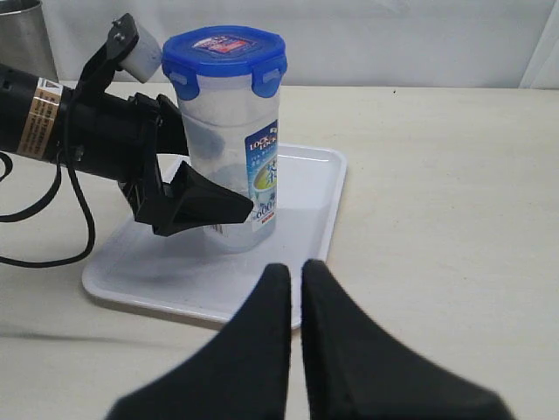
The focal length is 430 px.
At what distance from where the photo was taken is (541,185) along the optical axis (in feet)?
1.58

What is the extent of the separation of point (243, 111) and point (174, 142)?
8.4 cm

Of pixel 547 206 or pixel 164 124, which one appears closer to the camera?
pixel 164 124

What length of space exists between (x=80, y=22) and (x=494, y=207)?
2.206ft

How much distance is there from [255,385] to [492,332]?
1.063 ft

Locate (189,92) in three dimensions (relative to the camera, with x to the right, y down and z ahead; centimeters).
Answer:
(-5.8, -6.6, 28.1)

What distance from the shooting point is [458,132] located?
58.6 centimetres

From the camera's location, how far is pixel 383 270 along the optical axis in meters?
0.38

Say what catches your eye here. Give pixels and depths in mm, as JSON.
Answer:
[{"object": "container", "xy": [232, 148], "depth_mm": 307}]

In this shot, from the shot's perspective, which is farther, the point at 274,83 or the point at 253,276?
the point at 253,276

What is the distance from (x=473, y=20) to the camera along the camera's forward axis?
0.65 metres

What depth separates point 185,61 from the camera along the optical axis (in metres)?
0.27

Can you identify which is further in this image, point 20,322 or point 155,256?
point 155,256

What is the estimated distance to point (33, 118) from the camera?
0.27 meters

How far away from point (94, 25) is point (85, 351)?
57.5 centimetres

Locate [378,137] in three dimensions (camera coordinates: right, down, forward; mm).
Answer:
(134, -75, 576)

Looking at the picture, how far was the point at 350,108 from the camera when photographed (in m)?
0.65

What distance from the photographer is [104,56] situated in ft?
0.92
